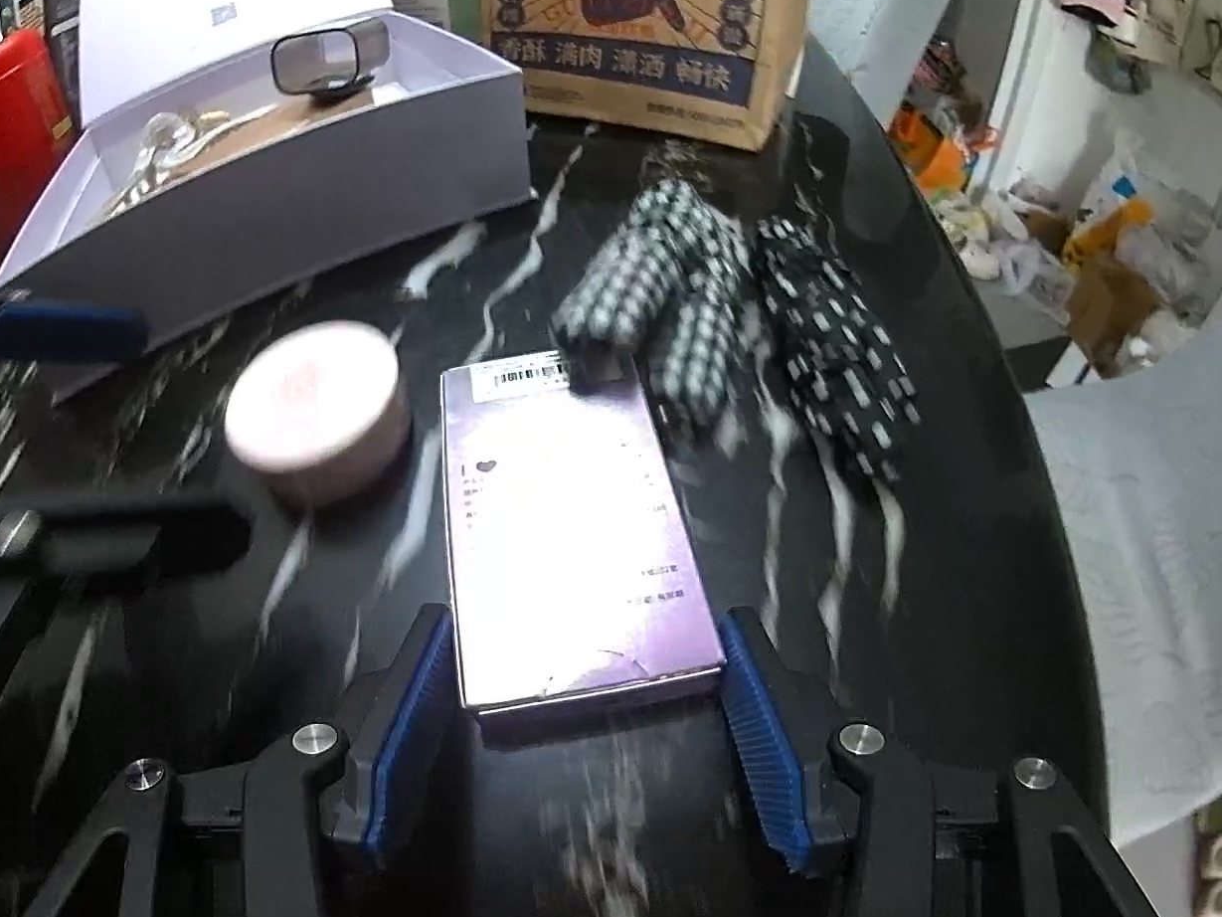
Operator: Let's figure out how wide the purple box located at (577, 584) is. Use metres. Roughly is fine. Answer in JSON.
Robot: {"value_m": 0.05}
Operator: From where the camera stands, is the brown paper bag located at (637, 9) or the purple box located at (577, 584) closer? Answer in JSON.
Robot: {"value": "purple box"}
